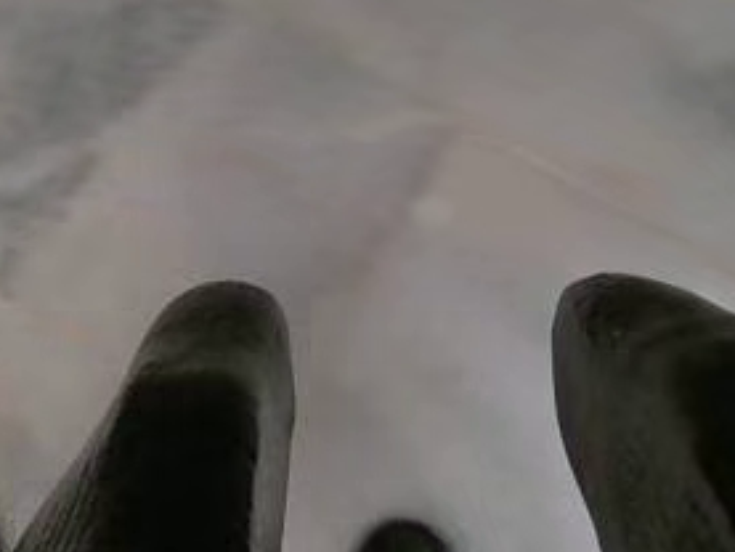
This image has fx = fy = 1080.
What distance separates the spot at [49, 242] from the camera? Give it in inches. 28.4 in
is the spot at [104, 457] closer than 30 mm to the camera Nope
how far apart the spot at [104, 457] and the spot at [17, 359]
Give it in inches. 27.0 in
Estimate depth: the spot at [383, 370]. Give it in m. 0.675 m
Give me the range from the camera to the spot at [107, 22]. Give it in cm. 74.7 cm
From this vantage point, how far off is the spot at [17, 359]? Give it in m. 0.712 m
